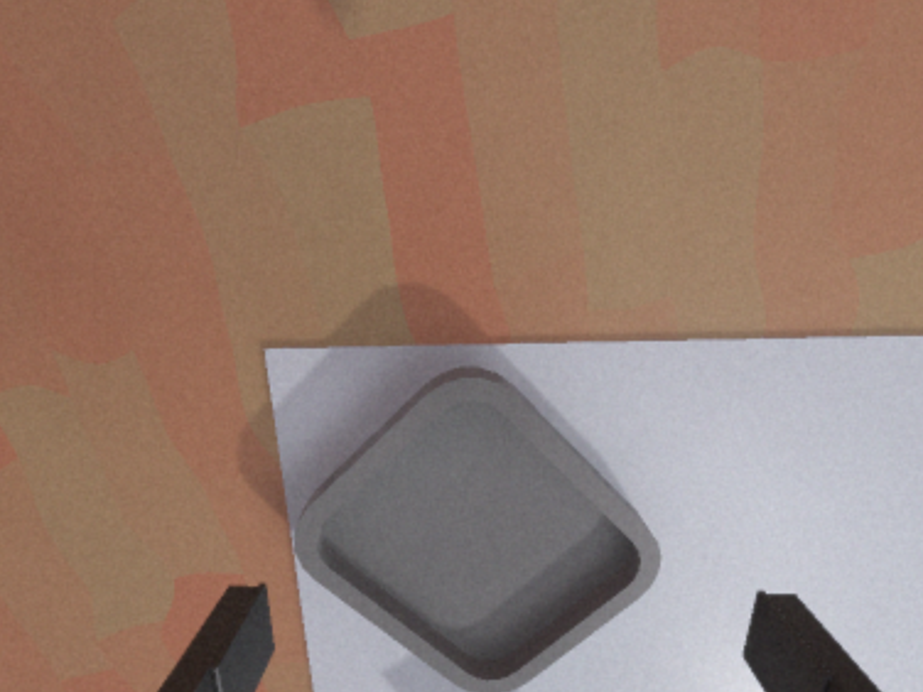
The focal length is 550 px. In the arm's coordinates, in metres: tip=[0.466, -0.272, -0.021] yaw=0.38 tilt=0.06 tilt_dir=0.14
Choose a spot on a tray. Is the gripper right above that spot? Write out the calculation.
Tray: at (477, 536)
Spot straight below the gripper: (486, 486)
Error right in the picture ≈ -0.003 m
Error up in the picture ≈ -0.019 m
Picture right, in the arm's axes = (cos(yaw), sin(yaw)) = (cos(0.38), sin(0.38)) = (0.929, 0.371)
Picture up, in the arm's axes = (-sin(yaw), cos(yaw)) = (-0.371, 0.929)
Move = error right × picture right + error up × picture up = -0.003 × (0.929, 0.371) + (-0.019) × (-0.371, 0.929) = (0.004, -0.019) m
Goal = tip + move = (0.466, -0.272) + (0.004, -0.019) = (0.470, -0.291) m
Length of the move = √(0.004² + (-0.019)²) = 0.019 m
Lined up (within 0.02 m)? 0.019 < 0.02, so yes
